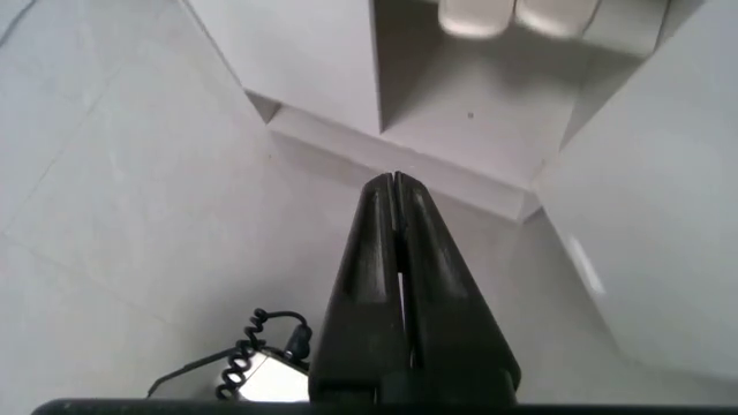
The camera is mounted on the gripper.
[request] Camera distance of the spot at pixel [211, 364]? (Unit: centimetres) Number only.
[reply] 59.8
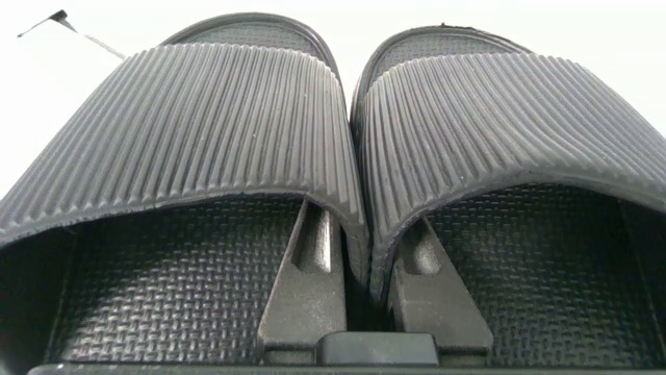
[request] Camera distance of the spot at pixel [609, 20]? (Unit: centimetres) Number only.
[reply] 27.8
